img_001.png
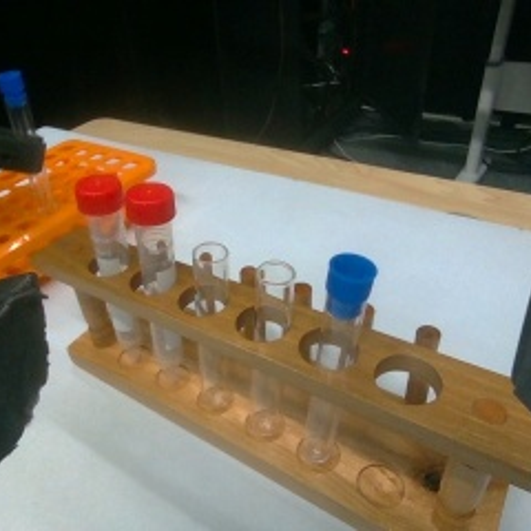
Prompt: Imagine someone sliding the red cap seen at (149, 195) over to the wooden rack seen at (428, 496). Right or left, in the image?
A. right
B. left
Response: A.

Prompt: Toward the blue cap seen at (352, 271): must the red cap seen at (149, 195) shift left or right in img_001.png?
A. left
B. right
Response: B.

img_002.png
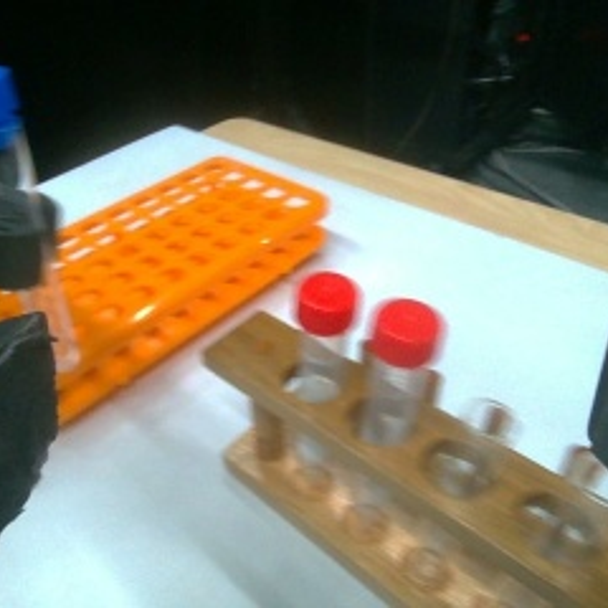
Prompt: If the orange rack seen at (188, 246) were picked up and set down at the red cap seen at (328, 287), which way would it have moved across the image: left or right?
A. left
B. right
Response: B.

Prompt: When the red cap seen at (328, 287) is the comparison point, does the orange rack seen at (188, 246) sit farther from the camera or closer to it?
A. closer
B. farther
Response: B.

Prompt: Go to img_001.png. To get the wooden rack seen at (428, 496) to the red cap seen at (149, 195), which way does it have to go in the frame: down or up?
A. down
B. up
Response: B.

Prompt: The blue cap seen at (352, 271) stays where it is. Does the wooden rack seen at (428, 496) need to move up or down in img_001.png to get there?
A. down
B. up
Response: B.

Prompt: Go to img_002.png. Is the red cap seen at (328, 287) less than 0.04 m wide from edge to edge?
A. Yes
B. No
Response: A.

